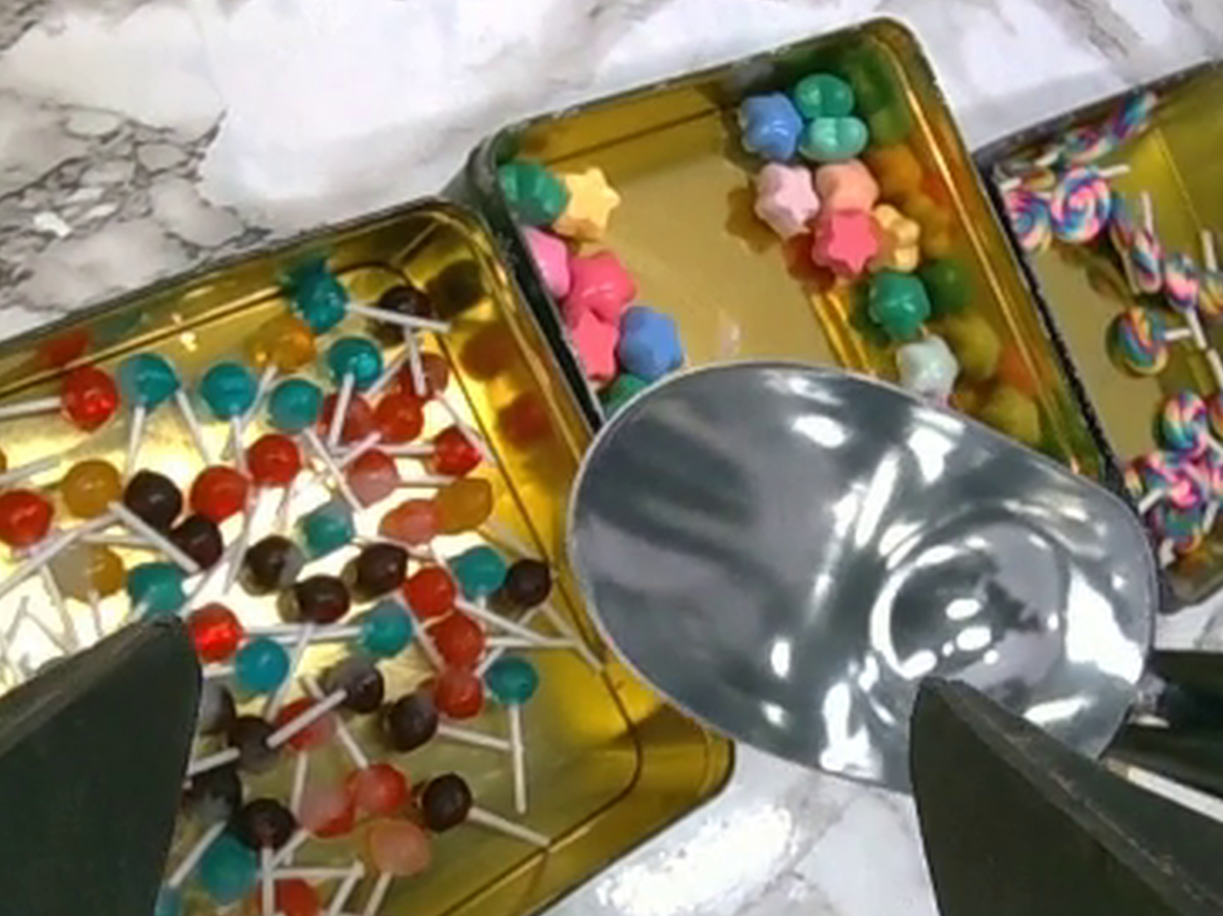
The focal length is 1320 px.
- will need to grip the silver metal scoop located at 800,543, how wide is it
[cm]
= 6.4
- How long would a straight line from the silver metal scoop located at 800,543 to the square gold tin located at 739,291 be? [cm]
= 22.6
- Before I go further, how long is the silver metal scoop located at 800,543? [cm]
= 10.1
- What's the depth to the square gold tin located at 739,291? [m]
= 0.433
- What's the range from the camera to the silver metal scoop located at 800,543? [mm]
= 223
